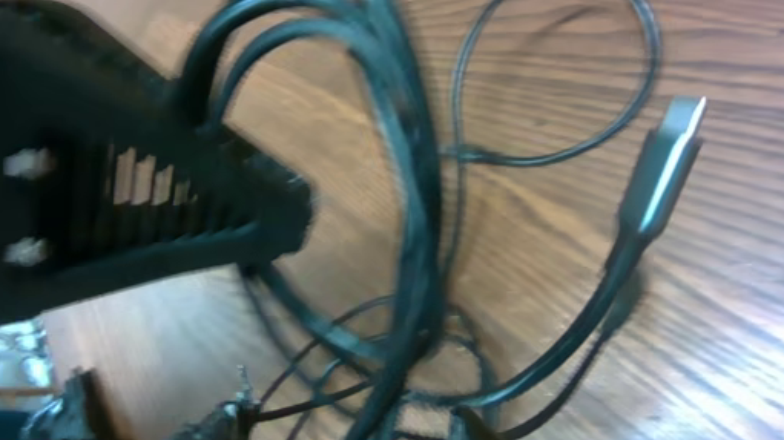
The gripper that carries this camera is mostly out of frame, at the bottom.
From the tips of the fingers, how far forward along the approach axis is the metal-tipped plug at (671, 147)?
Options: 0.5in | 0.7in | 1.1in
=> 1.1in
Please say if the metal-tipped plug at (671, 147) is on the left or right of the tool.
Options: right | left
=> right
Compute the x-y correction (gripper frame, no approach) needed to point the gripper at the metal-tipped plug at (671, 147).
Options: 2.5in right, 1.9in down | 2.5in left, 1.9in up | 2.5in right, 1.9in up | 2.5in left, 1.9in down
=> 2.5in right, 1.9in up
